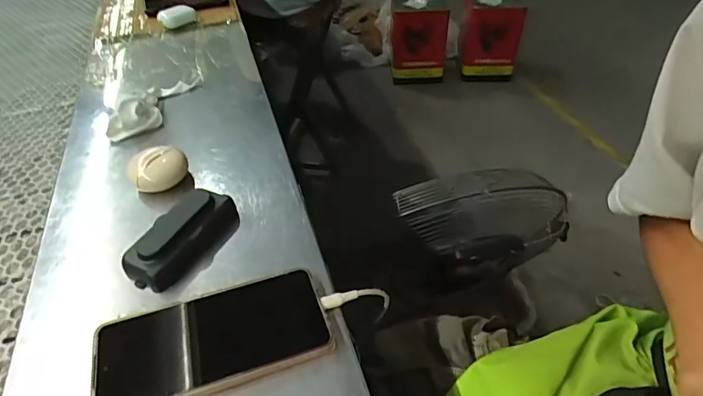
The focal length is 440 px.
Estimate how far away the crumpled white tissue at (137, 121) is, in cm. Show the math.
Endpoints: (105, 133), (161, 114)
Real span ≈ 6.9 cm
Span in pixels = √((161 - 105)² + (133 - 114)²) = 59 px
Depth = focal length × real span / span in pixels = 440 × 6.9 / 59 = 51.5 cm
